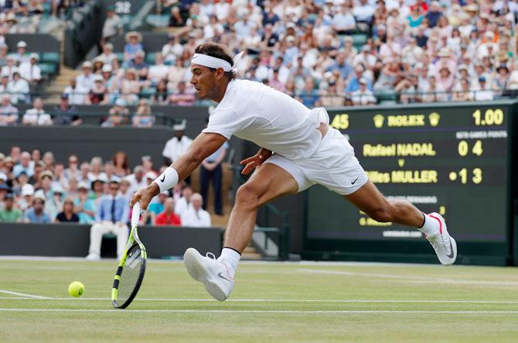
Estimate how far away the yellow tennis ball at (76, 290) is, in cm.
980.5
